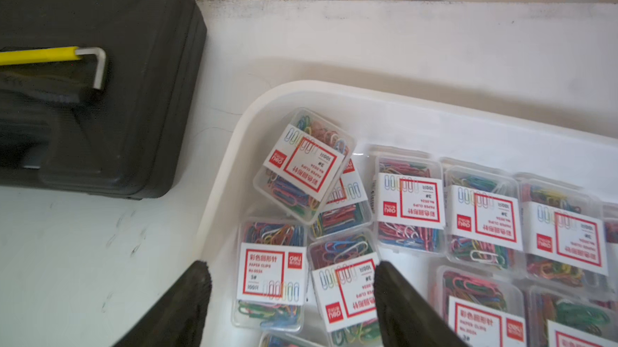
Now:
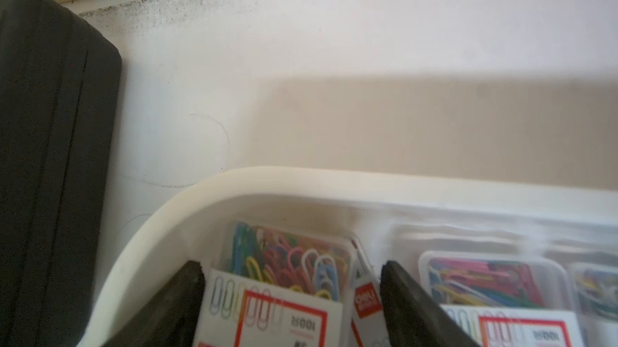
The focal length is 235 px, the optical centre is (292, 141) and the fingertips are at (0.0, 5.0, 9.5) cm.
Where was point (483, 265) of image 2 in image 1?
[407, 165]
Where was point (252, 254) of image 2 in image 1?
[309, 126]
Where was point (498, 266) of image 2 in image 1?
[414, 166]
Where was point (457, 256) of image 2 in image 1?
[395, 161]
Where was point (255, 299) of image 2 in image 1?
[307, 141]
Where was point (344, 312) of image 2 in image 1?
[343, 159]
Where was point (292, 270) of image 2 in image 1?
[324, 136]
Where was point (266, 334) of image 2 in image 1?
[307, 155]
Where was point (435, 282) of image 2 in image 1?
[381, 169]
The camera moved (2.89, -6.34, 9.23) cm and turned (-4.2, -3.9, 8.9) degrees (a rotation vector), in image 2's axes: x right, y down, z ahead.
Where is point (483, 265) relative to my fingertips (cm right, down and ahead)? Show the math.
Match in image 1: (407, 165)
Lens distortion: small
Corrected for the turn = (407, 165) rotated by (4.2, 3.9, -8.9) degrees = (428, 128)
Disparity in y = 128 - 265 = -137 px
Pixels from centre = 128 - 141 = -13 px
Depth = (focal length · move down - pixels from centre · move ahead) / disparity = (235 · (-6.34) - (-13) · 9.23) / (-137) = (-1489.9 - (-119.99)) / (-137) = -1369.91 / (-137) = 10.0 cm
Right of the camera ≈ 8.2 cm
Down from the camera ≈ 5.0 cm
Offset = (right, down, depth) - fingertips = (8.2, 5.0, 10.0) - (0.0, 5.0, 9.5) = (8.2, 0.0, 0.5) cm
If I closed now, would that point be between the fingertips? no
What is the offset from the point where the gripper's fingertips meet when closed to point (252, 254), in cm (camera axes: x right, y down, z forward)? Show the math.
Match in image 1: (309, 126)
Lens distortion: small
Corrected for the turn = (309, 126) rotated by (4.2, 3.9, -8.9) degrees = (321, 105)
Disparity in y = 105 - 254 = -149 px
Pixels from centre = 105 - 141 = -36 px
Depth = (focal length · move down - pixels from centre · move ahead) / disparity = (235 · (-6.34) - (-36) · 9.23) / (-149) = (-1489.9 - (-332.28)) / (-149) = -1157.62 / (-149) = 7.8 cm
Right of the camera ≈ -1.3 cm
Down from the camera ≈ 3.5 cm
Offset = (right, down, depth) - fingertips = (-1.3, 3.5, 7.8) - (0.0, 5.0, 9.5) = (-1.3, -1.5, -1.7) cm
If I closed now, would that point be between the fingertips? no
